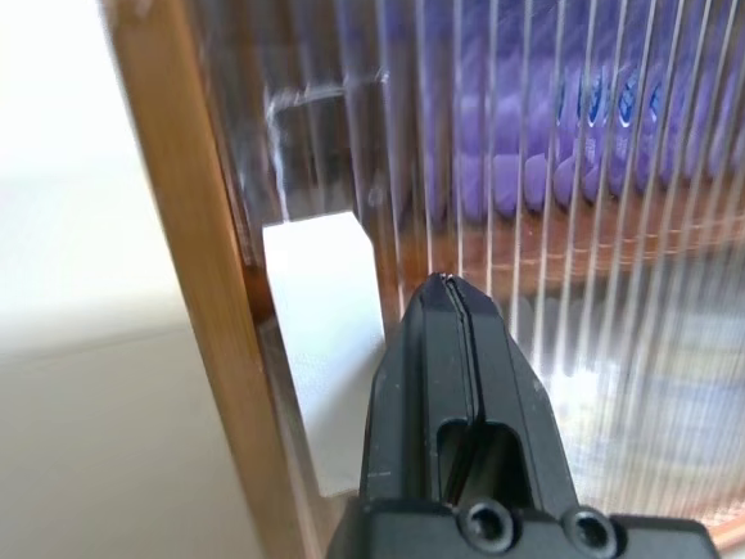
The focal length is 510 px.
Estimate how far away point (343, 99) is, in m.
0.091
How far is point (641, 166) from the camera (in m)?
0.118
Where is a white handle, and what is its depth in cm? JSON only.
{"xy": [321, 328], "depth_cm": 8.7}
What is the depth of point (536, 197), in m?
0.112
